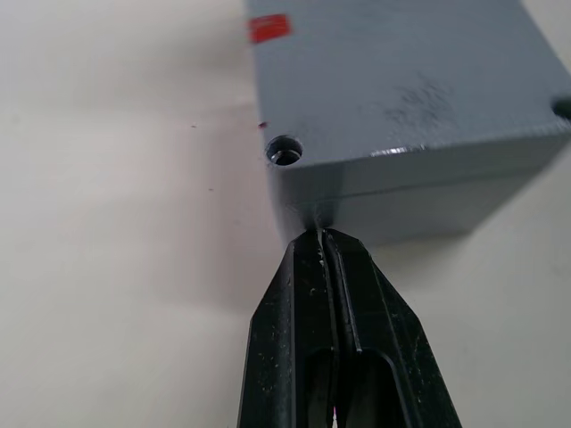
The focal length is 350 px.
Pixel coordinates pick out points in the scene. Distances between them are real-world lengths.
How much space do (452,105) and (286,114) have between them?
3.7 cm

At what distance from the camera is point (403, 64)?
0.085 m

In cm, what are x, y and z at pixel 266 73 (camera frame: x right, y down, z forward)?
(-0.5, -3.5, 8.8)

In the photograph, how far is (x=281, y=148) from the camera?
7.6 centimetres

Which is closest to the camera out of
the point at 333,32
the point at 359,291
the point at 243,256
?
the point at 359,291

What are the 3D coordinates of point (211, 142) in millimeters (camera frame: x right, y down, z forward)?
(-32, -30, 147)

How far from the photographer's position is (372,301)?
6.6 cm

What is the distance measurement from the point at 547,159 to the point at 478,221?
0.109 ft

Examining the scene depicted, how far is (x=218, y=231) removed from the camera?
0.129 meters

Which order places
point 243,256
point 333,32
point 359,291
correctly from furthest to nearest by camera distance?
point 243,256 > point 333,32 > point 359,291

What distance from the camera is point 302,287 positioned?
2.77 inches

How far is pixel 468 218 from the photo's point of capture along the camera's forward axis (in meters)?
0.108

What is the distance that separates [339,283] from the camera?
73 millimetres

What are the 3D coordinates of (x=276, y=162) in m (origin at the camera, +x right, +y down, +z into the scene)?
(-0.002, -0.011, 0.074)

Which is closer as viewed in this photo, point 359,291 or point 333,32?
point 359,291

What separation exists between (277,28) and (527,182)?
7.9cm

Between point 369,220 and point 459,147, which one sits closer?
point 459,147

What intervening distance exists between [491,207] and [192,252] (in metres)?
0.098

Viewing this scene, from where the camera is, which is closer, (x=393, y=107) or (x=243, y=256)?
(x=393, y=107)

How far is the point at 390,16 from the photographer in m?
0.093

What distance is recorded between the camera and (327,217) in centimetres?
9.0

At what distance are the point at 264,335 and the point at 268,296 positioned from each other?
11 millimetres

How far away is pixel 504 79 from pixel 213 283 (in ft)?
0.333
